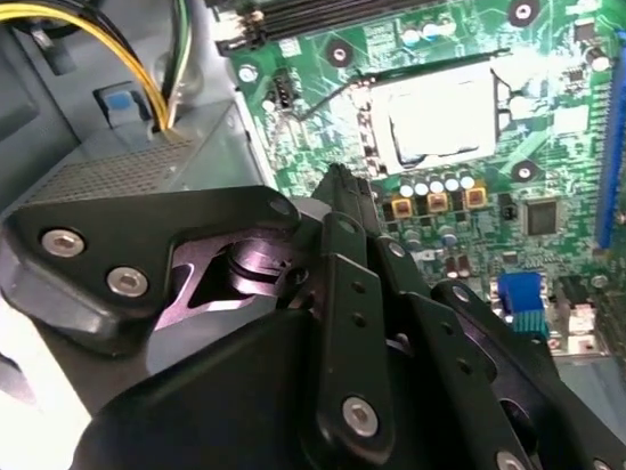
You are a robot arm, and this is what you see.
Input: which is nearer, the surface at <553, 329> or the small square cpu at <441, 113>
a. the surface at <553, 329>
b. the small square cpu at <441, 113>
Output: b. the small square cpu at <441, 113>
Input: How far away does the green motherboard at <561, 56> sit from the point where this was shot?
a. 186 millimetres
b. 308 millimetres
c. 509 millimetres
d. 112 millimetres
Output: a. 186 millimetres
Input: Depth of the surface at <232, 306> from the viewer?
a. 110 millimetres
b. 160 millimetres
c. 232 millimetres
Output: a. 110 millimetres
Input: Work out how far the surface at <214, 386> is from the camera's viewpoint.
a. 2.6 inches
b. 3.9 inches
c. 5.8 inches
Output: a. 2.6 inches
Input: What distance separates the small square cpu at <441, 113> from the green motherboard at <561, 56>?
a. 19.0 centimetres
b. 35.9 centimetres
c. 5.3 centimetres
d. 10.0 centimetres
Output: c. 5.3 centimetres
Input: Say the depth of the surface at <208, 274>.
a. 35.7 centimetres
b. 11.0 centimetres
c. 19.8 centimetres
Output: b. 11.0 centimetres
